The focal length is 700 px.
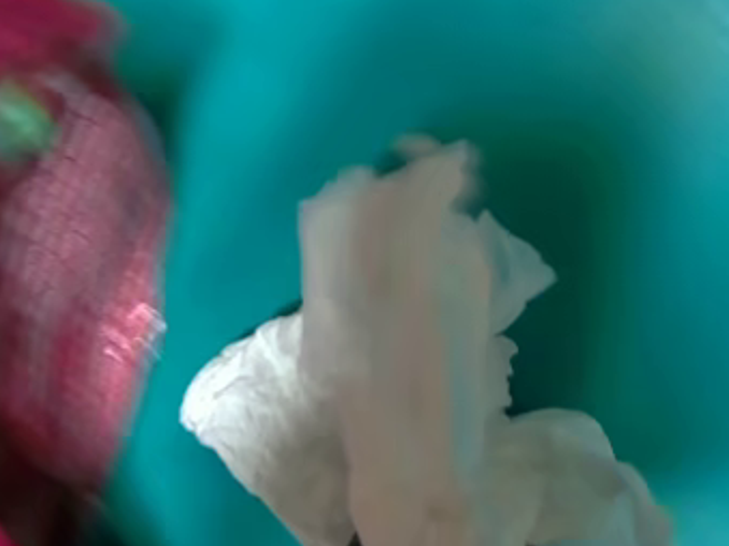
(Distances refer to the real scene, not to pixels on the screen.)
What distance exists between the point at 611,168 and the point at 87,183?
7.8 centimetres

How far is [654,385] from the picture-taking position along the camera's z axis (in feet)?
0.315

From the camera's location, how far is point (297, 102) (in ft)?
0.341

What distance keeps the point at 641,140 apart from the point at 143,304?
8.0 centimetres

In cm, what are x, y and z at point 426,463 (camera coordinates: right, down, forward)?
(0.8, 2.3, 8.5)

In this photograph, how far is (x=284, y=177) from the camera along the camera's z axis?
10.6cm

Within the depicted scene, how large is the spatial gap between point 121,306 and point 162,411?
0.061 ft

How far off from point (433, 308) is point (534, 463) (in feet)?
0.083

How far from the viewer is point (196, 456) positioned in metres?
0.118

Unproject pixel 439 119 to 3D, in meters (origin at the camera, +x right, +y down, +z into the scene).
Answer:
(0.011, -0.022, 0.099)

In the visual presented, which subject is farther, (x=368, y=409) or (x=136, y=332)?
(x=136, y=332)

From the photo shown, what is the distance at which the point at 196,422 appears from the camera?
0.112 m

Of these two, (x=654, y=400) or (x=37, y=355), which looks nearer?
(x=654, y=400)

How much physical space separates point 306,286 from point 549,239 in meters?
0.035

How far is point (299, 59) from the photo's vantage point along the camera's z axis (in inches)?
4.05

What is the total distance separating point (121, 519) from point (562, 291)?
0.084 m

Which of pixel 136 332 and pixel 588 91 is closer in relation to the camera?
pixel 588 91

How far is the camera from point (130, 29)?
10.9 centimetres

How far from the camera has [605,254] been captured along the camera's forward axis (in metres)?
0.095

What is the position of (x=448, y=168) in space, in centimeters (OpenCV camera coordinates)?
(1.2, -1.5, 9.8)

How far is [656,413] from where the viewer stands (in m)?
0.097
